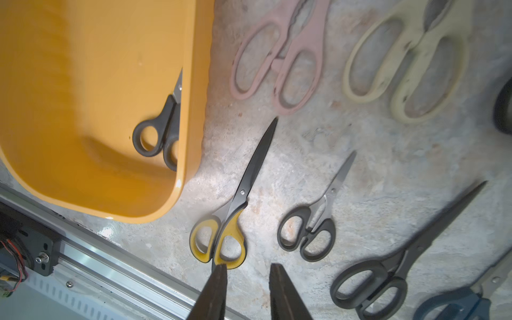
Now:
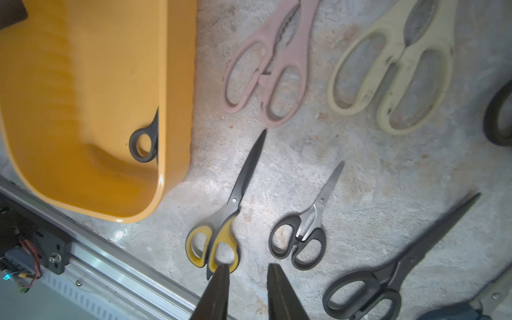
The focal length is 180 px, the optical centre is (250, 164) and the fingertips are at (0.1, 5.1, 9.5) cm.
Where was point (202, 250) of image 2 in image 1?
[207, 245]
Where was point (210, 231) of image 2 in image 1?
[216, 225]
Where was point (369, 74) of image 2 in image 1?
[386, 60]
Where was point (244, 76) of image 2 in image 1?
[254, 61]
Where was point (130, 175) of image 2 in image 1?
[132, 171]
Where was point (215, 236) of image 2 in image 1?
[221, 230]
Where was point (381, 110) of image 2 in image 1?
[396, 98]
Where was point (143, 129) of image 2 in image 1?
[148, 121]
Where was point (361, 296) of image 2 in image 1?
[368, 285]
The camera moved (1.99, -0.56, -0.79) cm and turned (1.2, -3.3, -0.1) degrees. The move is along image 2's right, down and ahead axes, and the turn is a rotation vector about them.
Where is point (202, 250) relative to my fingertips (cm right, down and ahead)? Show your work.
In image 1: (207, 245)
Lens distortion: small
With the camera's turn undone = (207, 245) rotated by (-1.2, 3.3, 0.1) degrees = (217, 248)
Shift in x = 217 - 202 = 15 px
Pixels from centre = 217 - 250 = -33 px
Depth = (focal length · move right - pixels from centre · move ahead) / shift = (180 · 1.99 - (-33) · (-0.79)) / 15 = (358.2 - 26.07) / 15 = 332.13 / 15 = 22.1 cm
Right of the camera ≈ -5.9 cm
Down from the camera ≈ 9.9 cm
From the fingertips = (right, down, depth) - fingertips = (-5.9, 9.9, 22.1) - (0.1, 5.1, 9.5) = (-6.0, 4.8, 12.6) cm
Would the fingertips close on that exact spot? no
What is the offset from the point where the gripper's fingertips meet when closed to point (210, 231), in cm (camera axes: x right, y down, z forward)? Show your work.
In image 1: (216, 225)
Lens distortion: small
With the camera's turn undone = (216, 225) rotated by (-1.2, 3.3, 0.1) degrees = (226, 229)
Shift in x = 226 - 210 = 16 px
Pixels from centre = 226 - 250 = -24 px
Depth = (focal length · move right - pixels from centre · move ahead) / shift = (180 · 1.99 - (-24) · (-0.79)) / 16 = (358.2 - 18.96) / 16 = 339.24 / 16 = 21.2 cm
Right of the camera ≈ -4.8 cm
Down from the camera ≈ 7.4 cm
From the fingertips = (right, down, depth) - fingertips = (-4.8, 7.4, 21.2) - (0.1, 5.1, 9.5) = (-4.9, 2.3, 11.7) cm
Would the fingertips close on that exact spot? no
